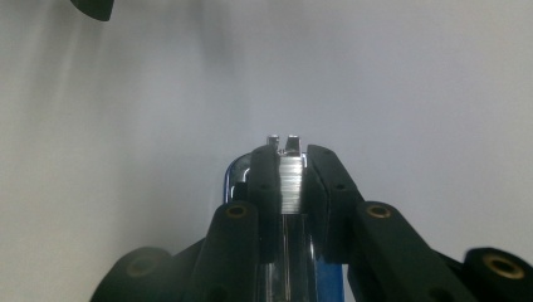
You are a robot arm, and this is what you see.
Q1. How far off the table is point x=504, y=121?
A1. Around 0 cm

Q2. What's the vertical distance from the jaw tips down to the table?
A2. Around 4 cm

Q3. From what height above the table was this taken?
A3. Around 14 cm

